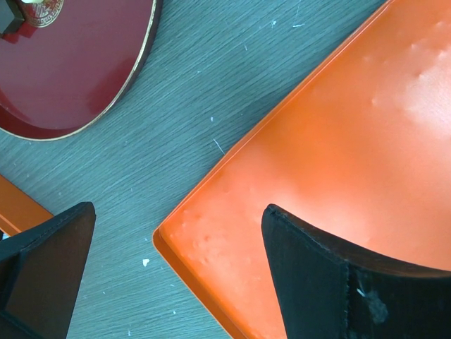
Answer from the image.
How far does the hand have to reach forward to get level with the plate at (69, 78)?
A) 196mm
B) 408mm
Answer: A
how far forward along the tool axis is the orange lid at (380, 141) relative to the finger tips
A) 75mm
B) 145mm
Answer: A
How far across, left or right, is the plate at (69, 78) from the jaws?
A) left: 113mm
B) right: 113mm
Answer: A
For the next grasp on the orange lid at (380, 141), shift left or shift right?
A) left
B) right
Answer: B
